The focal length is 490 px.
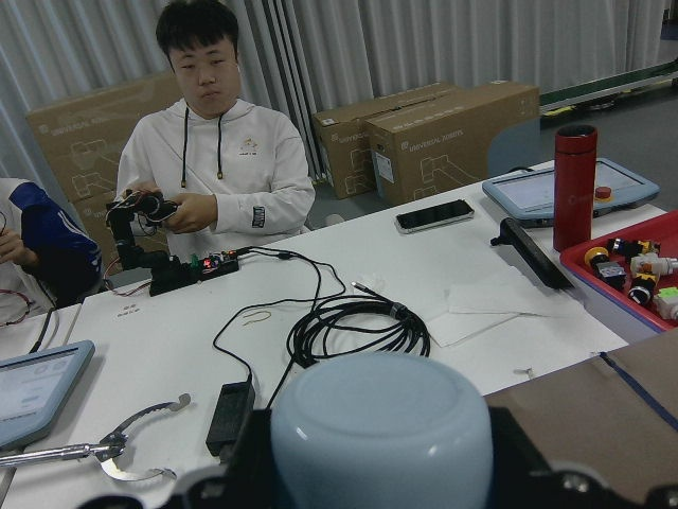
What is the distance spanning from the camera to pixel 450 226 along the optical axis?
1.068m

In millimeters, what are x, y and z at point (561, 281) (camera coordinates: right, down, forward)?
(358, 44, 800)

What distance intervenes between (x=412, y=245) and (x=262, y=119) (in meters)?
0.666

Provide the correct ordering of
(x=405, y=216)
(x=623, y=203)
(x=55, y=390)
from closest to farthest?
(x=55, y=390), (x=623, y=203), (x=405, y=216)

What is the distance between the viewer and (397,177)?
106.15 inches

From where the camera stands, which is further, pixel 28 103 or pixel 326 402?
pixel 28 103

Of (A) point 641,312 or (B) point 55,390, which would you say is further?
(B) point 55,390

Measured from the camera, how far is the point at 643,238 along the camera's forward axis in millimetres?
840

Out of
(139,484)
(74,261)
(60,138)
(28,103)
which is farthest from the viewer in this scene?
(28,103)

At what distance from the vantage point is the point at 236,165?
1.374m

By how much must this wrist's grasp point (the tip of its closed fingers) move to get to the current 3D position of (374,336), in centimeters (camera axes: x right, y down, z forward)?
(4.2, 7.6, 64.1)

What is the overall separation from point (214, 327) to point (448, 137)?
2082 millimetres

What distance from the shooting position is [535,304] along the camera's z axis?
0.791 meters

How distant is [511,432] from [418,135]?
8.493 ft

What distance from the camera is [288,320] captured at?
0.889 meters

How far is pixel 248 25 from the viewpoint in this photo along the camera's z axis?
2.961m

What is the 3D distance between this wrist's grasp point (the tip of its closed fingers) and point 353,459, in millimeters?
56

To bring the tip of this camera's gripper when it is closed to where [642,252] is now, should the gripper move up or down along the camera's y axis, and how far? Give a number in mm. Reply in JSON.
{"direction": "up", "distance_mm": 60}

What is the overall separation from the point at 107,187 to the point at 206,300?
196.6 centimetres

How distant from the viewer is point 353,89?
325.1 cm

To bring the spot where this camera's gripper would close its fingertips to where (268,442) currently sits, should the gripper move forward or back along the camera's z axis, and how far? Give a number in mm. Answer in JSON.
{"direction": "back", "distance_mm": 24}

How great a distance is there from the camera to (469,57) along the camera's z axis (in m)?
3.392

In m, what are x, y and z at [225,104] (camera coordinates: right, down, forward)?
(-0.311, -0.402, 1.322)

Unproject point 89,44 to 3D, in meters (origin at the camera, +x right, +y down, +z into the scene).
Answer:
(-1.416, -1.184, 2.760)

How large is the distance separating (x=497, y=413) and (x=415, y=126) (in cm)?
256.1

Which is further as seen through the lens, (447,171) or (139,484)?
(447,171)
